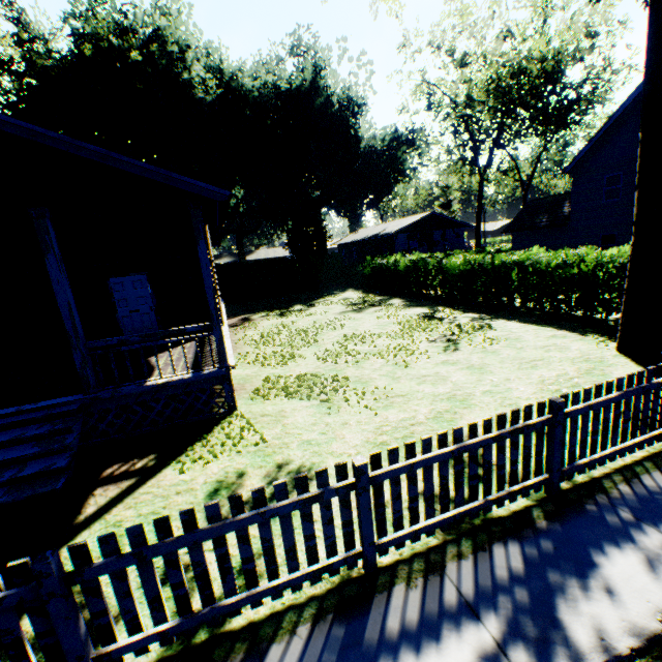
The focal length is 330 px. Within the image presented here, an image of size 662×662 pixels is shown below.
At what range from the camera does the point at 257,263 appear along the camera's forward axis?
29312 millimetres

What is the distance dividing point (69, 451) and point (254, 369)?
499cm

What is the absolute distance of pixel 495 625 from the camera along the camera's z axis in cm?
274

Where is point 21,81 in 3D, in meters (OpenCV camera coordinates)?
(-23.02, -18.56, 24.59)

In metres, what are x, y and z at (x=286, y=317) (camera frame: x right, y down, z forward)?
(-2.51, -0.78, 18.48)

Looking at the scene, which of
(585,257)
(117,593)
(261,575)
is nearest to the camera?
(117,593)

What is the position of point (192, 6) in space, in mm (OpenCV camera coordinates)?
(-13611, -31962, 32625)

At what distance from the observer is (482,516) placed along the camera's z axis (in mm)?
3938

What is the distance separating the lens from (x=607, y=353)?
8438mm

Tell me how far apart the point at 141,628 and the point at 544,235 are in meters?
30.3

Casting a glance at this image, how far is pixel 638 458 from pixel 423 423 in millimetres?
2963

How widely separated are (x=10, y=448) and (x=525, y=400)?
935 cm

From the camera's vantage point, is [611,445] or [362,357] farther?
[362,357]

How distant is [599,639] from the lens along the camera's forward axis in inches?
101

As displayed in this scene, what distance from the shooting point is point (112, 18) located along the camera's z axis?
32281 mm

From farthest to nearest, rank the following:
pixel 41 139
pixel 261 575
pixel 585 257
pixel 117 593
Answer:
pixel 585 257
pixel 41 139
pixel 261 575
pixel 117 593

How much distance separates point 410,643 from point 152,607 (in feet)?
7.07

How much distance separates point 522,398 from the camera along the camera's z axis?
21.7 feet

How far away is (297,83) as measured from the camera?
33.2m

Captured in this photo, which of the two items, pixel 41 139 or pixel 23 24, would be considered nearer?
pixel 41 139

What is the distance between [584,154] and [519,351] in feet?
67.8

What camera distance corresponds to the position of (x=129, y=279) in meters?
10.6

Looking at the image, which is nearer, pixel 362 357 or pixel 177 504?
pixel 177 504
